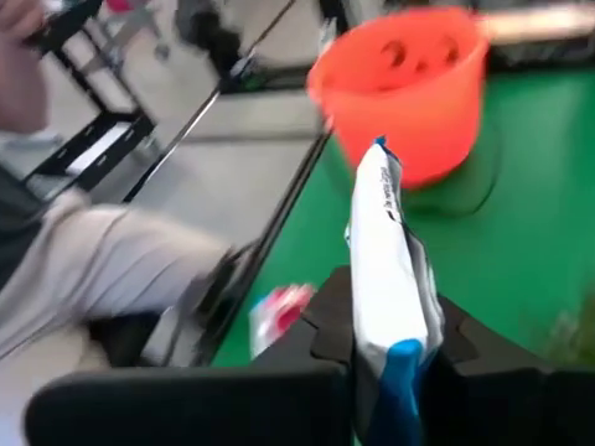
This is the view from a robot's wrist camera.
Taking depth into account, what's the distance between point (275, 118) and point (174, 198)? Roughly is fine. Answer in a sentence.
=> The distance separating point (275, 118) and point (174, 198) is roughly 0.77 m.
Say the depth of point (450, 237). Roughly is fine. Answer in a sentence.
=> The z-distance from the camera to point (450, 237) is 0.39 m.
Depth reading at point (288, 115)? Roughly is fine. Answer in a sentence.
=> The distance between the lens and point (288, 115) is 2.45 m.
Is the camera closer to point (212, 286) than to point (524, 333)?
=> No
